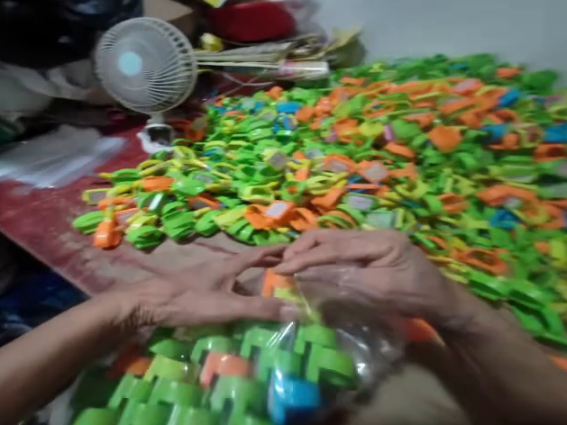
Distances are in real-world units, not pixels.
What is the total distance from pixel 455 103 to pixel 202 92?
74.1cm

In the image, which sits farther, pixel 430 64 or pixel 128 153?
pixel 430 64

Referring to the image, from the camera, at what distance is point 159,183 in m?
0.479

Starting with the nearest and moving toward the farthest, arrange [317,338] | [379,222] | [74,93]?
[317,338], [379,222], [74,93]

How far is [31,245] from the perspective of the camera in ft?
1.318

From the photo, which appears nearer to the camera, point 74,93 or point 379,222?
point 379,222

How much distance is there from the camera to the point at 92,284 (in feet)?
1.195

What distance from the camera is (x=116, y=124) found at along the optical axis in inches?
27.35

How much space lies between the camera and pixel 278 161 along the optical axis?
1.617ft

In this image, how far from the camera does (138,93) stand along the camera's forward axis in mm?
527

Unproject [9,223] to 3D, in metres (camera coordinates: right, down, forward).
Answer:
(-0.486, 0.026, 0.432)

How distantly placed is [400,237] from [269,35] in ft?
3.768

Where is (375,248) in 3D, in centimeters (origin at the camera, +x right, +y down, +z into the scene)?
(5.9, 3.2, 20.5)

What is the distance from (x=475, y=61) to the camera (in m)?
0.885

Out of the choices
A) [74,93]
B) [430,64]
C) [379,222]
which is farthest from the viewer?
[430,64]

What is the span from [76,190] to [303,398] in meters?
0.569

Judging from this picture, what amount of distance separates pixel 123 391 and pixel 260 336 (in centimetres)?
11.4

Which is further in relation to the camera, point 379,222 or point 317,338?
point 379,222

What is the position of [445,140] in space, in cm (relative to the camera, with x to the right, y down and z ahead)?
(27.7, -16.9, 54.2)

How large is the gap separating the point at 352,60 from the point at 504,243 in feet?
2.959

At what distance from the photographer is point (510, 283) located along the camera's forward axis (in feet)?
1.426

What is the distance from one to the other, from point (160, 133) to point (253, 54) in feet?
1.352

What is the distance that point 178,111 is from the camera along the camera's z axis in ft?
2.704
